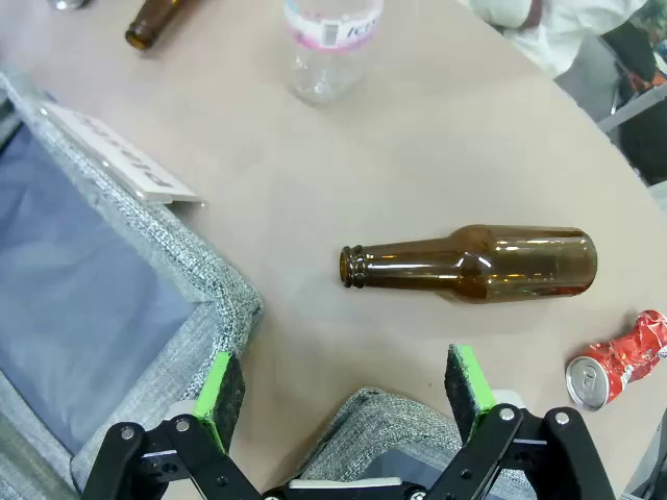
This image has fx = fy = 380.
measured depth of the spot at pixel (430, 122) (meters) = 0.287
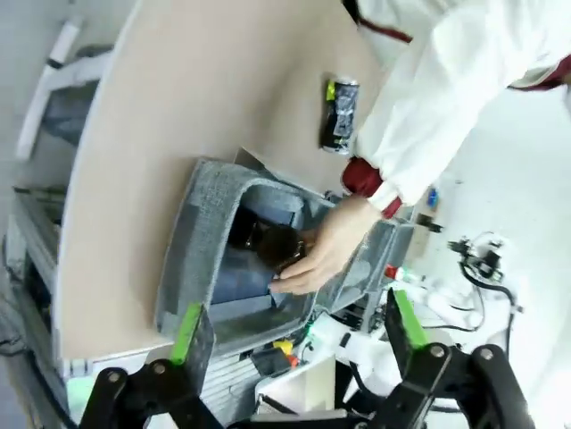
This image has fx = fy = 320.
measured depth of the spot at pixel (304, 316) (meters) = 0.560
